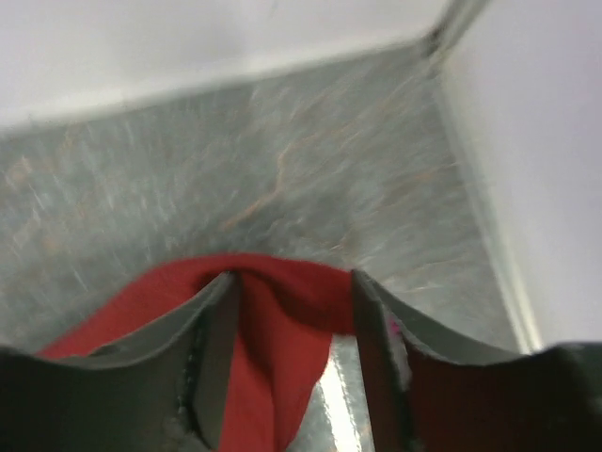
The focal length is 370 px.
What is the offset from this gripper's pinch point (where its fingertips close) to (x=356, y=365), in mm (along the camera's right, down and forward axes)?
(64, 130, 250)

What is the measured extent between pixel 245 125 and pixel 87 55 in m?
0.17

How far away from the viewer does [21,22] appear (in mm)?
299

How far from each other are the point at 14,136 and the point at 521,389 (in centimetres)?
52.8

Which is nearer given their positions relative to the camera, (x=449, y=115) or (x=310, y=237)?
(x=310, y=237)

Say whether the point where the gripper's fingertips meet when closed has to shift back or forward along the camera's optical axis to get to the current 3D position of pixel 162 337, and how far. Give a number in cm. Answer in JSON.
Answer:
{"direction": "back", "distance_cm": 6.7}

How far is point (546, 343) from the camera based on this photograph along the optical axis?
411 millimetres

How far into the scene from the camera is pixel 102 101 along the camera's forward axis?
0.42m

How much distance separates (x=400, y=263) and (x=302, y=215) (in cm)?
12.3

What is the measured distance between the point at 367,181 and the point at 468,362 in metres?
0.38

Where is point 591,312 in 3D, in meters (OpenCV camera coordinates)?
(0.286, 0.083, 0.356)

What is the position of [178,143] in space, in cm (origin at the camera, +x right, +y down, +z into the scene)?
(-14.0, -9.6, 42.5)

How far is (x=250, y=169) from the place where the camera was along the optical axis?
0.42m

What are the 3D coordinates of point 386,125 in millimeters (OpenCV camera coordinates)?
(104, -121, 440)

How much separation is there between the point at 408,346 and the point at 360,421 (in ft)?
1.20

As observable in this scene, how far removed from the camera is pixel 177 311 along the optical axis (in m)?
0.10

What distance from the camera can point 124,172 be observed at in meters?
0.42

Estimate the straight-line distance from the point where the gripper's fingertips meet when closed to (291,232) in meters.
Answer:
0.27

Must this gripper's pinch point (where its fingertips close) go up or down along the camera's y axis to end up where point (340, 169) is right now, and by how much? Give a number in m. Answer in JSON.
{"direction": "up", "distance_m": 0.087}

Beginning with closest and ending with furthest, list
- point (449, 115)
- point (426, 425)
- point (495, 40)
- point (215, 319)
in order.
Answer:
point (426, 425)
point (215, 319)
point (495, 40)
point (449, 115)

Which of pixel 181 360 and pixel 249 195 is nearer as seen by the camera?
pixel 181 360

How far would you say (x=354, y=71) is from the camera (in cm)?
44.9

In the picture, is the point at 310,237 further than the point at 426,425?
Yes

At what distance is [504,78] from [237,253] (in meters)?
0.34

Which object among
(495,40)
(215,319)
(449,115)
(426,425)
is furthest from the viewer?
(449,115)

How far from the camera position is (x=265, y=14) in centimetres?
36.3

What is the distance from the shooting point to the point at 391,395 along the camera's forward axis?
89 mm
